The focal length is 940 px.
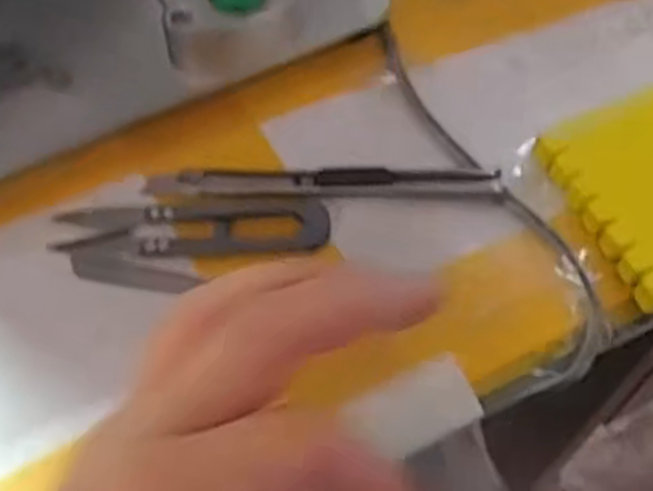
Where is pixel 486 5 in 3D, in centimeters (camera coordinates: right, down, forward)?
(7.0, -10.5, 40.5)

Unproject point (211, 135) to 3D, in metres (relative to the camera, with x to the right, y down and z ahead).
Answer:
(-0.046, -0.043, 0.369)

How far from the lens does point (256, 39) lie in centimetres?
36.1

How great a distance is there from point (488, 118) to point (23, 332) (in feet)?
0.637

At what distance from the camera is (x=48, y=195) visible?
35.6 centimetres

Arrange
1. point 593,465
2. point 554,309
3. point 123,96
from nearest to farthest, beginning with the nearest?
point 554,309, point 123,96, point 593,465

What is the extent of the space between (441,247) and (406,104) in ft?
0.219

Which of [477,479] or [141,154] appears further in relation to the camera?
[477,479]

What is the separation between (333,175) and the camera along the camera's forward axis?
13.79 inches

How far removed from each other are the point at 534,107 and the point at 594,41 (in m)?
0.050

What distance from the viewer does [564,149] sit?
35.5cm

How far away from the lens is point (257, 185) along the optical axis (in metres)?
0.357

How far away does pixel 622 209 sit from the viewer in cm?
34.2

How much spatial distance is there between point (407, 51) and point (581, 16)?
0.272 feet

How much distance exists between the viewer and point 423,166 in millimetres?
361

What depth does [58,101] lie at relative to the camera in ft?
1.186

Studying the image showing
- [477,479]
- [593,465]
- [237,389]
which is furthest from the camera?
[593,465]

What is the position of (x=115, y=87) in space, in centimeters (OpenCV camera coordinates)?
(-8.3, -6.2, 36.8)

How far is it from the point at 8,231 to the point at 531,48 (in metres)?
0.225

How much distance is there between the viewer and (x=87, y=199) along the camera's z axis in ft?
1.173

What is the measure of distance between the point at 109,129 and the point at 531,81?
6.79 inches

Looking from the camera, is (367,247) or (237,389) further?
(367,247)

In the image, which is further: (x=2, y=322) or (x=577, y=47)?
(x=577, y=47)
